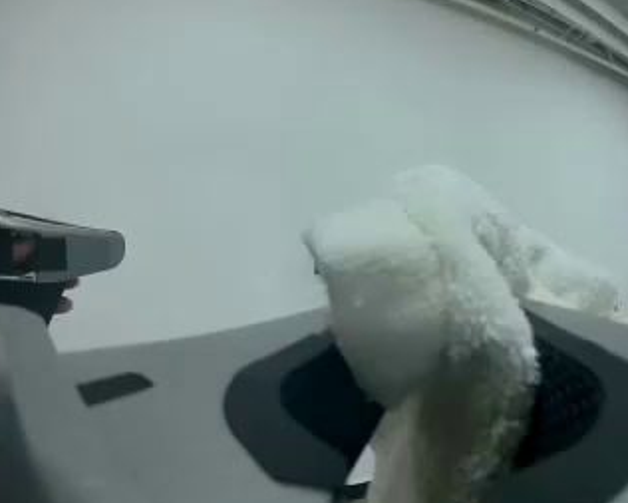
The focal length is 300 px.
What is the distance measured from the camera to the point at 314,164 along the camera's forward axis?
3.877ft

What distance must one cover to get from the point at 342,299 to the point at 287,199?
1.119 meters

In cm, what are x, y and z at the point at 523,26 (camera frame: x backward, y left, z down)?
(-112.8, -116.4, -131.3)

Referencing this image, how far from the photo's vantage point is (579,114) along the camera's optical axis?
4.327ft

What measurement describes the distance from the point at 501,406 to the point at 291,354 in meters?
0.056

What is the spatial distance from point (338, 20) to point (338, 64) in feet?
0.781

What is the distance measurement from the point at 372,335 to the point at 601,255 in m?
2.191

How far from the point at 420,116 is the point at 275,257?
0.864m

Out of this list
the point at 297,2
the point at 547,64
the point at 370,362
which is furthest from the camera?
the point at 547,64

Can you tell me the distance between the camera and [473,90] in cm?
122.7

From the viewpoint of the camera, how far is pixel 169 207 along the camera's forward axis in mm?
1144

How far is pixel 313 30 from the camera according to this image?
3.715 feet

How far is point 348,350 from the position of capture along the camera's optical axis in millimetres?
90

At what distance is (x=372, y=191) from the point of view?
1210mm

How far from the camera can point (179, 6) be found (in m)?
1.070

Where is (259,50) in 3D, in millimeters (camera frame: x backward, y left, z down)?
(-1122, 286, -787)

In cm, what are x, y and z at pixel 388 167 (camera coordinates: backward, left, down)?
(-121.3, -29.9, -34.2)

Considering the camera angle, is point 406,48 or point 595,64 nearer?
point 406,48

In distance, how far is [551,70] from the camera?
1273 millimetres

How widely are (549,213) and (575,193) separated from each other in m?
0.300

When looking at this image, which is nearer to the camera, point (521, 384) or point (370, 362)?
point (521, 384)

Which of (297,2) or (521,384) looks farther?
(297,2)

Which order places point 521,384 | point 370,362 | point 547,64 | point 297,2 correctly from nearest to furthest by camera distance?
point 521,384 < point 370,362 < point 297,2 < point 547,64
